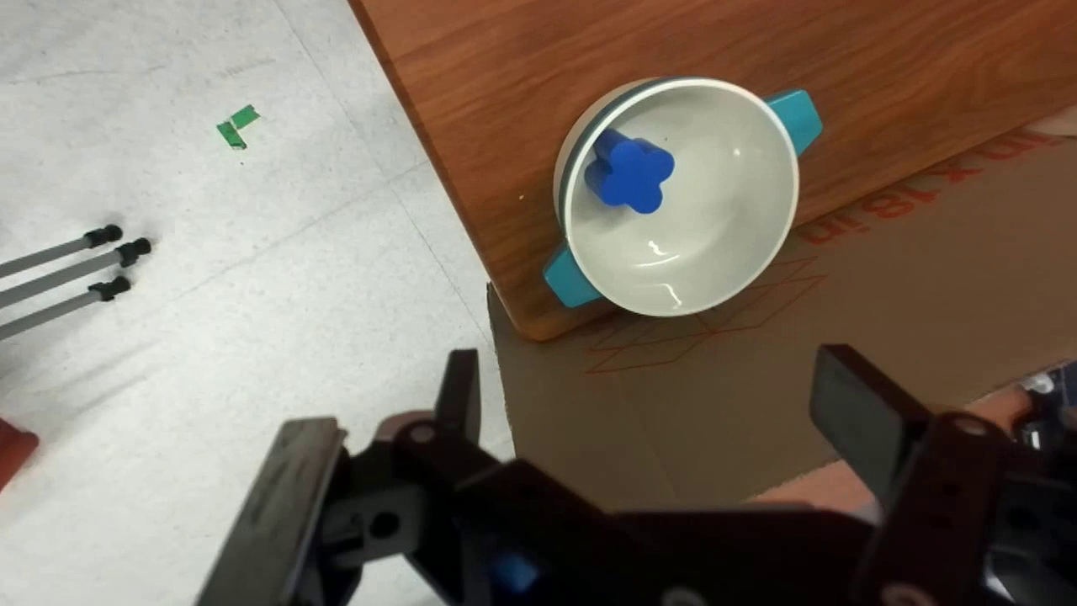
Is the blue flower-shaped block @ (626, 175) more than 19 mm in width? (yes/no)
yes
How far does the camera sit from the blue flower-shaped block @ (626, 175)?
The depth is 340 mm.
